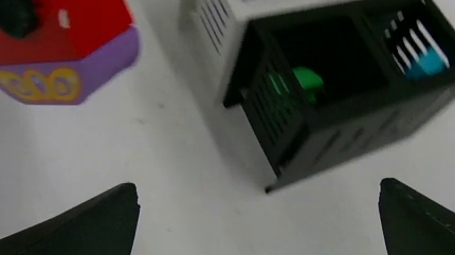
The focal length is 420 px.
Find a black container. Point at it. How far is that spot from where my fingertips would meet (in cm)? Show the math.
Where the fingertips would meet: at (258, 191), depth ≈ 14.9 cm
Black container: at (366, 44), depth ≈ 34.3 cm
Ahead = object depth − fingertip depth = 34.3 − 14.9 = 19.4 cm
Right of the fingertips ≈ 8.2 cm
Down from the fingertips ≈ -9.5 cm
Total distance = √(ahead² + right² + down²) = √(19.4² + 8.2² + (-9.5)²) = 23.1 cm
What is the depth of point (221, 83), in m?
0.401
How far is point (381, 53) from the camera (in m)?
0.343
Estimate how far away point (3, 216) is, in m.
0.334
